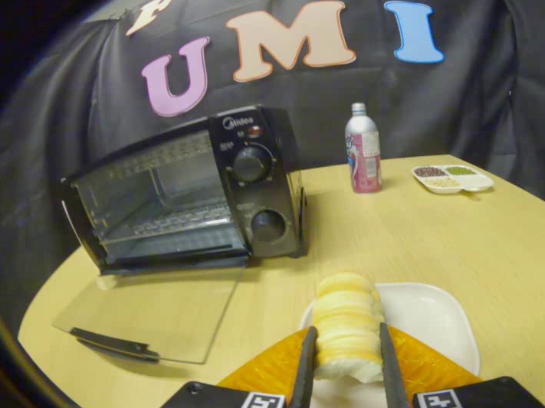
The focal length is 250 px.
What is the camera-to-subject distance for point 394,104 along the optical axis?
643 millimetres

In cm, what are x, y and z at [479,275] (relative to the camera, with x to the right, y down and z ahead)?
(21.9, 8.7, 19.2)

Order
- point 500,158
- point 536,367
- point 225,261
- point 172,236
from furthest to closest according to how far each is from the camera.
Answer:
1. point 500,158
2. point 172,236
3. point 225,261
4. point 536,367

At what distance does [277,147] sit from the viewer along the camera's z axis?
255mm

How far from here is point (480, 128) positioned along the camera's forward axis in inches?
23.32

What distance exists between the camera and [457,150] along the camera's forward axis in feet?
2.14

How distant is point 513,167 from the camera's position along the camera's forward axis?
579 mm

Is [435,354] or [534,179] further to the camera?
[534,179]

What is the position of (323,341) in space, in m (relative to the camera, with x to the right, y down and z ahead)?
(0.023, 0.087, 0.117)

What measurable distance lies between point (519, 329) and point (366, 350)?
6.70 inches

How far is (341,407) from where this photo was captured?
0.11 m

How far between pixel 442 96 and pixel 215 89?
2.354 ft

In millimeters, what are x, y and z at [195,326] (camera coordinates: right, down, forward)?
(-99, 150, 245)

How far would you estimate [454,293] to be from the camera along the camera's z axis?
0.19 meters

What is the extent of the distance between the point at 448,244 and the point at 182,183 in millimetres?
509

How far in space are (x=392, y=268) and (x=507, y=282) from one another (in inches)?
5.48

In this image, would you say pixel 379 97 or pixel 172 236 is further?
pixel 379 97

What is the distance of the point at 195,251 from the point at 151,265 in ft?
0.30

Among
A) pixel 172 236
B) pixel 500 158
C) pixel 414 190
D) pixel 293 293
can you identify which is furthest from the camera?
pixel 500 158

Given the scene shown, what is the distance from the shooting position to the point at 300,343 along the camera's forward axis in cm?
11.6

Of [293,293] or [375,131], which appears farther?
[375,131]

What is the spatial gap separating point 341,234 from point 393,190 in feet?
0.67

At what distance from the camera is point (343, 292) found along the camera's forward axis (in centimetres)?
15.4
